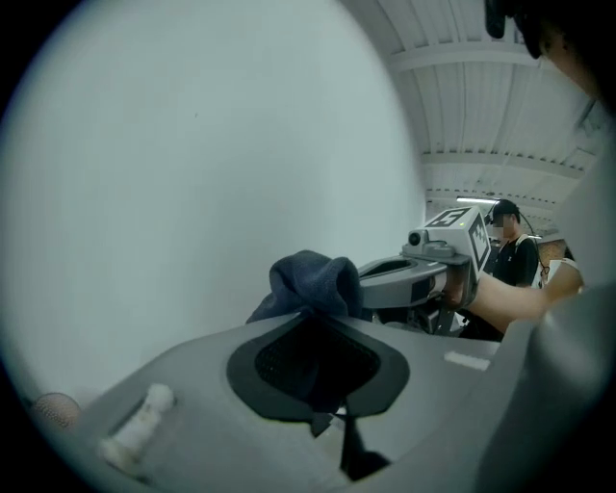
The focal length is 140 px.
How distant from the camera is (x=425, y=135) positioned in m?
1.471

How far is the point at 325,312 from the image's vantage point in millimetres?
102

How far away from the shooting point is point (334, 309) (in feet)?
0.332
